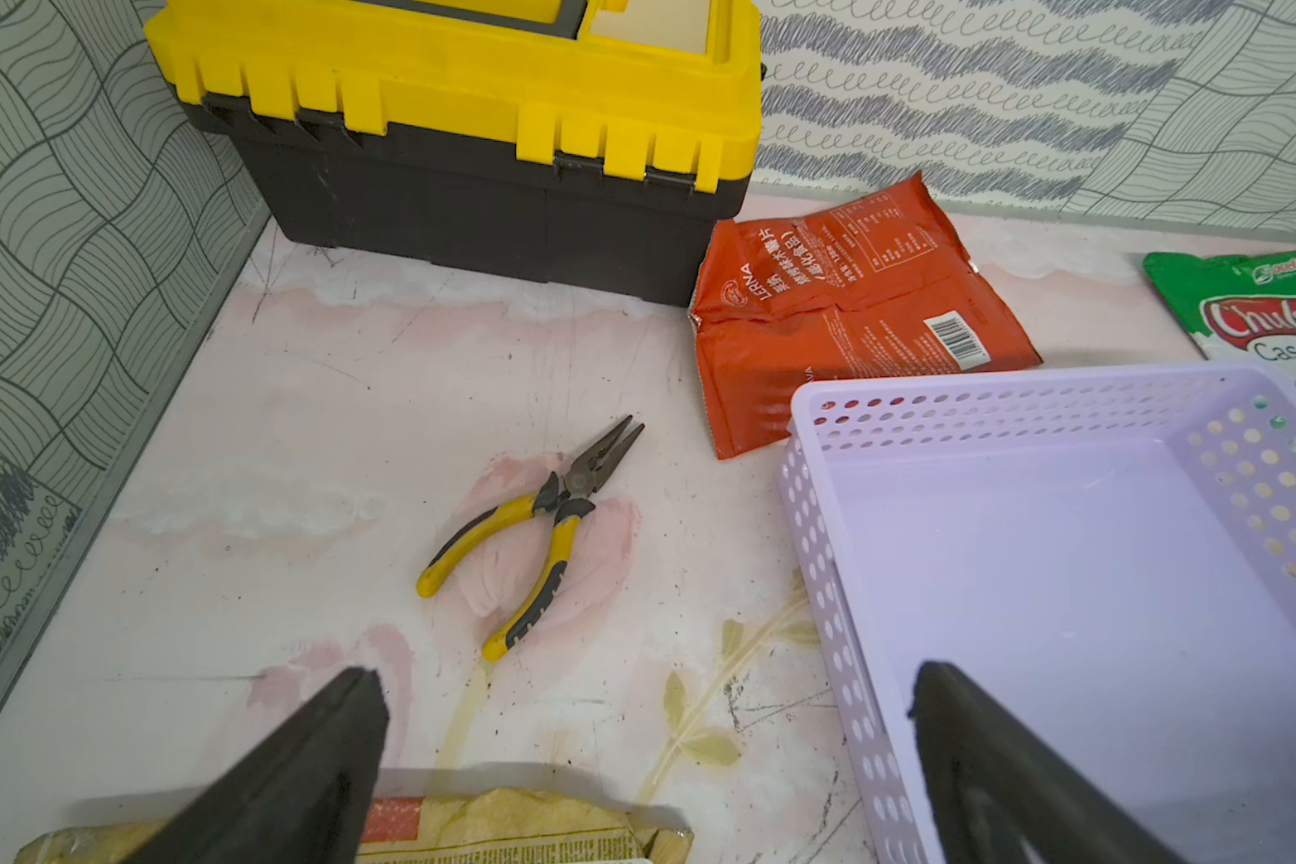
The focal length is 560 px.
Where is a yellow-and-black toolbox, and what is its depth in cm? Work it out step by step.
Location: (479, 95)
Opposite edges: (146, 37), (756, 147)
Size in pixels = sqrt((756 - 146)^2 + (147 - 37)^2) = 620 px
Physical size ≈ 34.6 cm
Distance from the camera = focal length * physical size / size in pixels = 560 * 34.6 / 620 = 31.3 cm
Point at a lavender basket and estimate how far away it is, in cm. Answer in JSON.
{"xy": [1086, 533], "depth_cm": 37.0}
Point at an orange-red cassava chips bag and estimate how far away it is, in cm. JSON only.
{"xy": [843, 292], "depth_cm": 45.7}
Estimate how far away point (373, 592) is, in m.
0.311
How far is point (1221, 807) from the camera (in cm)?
29.0
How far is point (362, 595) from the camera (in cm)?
30.9
